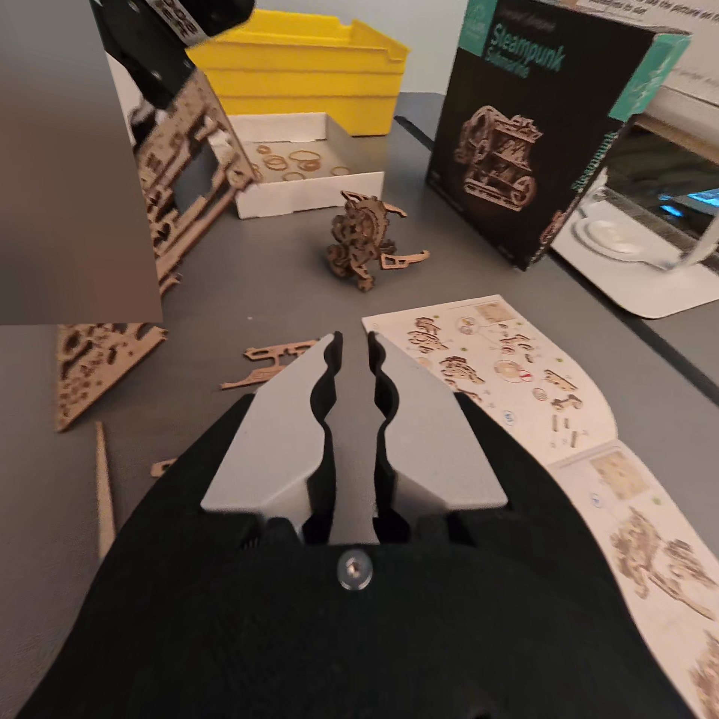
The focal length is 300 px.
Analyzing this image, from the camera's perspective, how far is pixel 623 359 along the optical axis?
259mm

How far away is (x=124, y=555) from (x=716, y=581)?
10.98 inches

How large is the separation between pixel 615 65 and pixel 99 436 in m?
0.401

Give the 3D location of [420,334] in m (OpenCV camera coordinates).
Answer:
(0.050, -0.020, 0.245)

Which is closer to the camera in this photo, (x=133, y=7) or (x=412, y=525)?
(x=412, y=525)

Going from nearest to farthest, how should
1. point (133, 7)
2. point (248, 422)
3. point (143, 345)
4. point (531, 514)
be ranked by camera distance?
point (531, 514) < point (248, 422) < point (143, 345) < point (133, 7)

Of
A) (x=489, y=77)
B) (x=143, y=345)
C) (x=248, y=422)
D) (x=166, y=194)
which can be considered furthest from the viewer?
(x=489, y=77)

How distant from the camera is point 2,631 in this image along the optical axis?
0.419ft

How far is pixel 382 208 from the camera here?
227 millimetres

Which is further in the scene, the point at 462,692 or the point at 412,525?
the point at 412,525

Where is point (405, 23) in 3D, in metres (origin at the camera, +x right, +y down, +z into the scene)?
(0.346, -2.511, 2.254)

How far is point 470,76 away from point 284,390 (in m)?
0.379

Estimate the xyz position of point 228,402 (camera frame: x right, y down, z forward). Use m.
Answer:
(-0.086, 0.028, 0.199)

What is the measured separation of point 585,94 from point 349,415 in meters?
0.287

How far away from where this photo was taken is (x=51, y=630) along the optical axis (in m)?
0.129

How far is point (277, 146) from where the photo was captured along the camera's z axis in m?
0.425

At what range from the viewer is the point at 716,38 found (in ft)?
0.699

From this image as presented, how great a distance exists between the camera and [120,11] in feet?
0.684

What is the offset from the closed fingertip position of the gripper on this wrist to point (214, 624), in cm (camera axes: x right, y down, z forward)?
(-2.0, 5.2, -10.9)

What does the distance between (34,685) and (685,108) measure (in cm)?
48.7

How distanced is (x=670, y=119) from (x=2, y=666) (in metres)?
0.495

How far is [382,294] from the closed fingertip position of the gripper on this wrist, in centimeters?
13.2

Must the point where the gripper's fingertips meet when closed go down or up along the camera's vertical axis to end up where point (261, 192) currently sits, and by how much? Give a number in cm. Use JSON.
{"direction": "up", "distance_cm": 15.6}

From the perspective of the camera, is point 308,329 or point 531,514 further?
point 308,329

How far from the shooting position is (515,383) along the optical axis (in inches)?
8.41

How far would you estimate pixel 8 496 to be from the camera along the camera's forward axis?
156 mm

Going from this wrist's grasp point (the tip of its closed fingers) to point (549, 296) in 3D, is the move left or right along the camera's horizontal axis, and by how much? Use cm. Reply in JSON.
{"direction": "right", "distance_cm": 18.9}
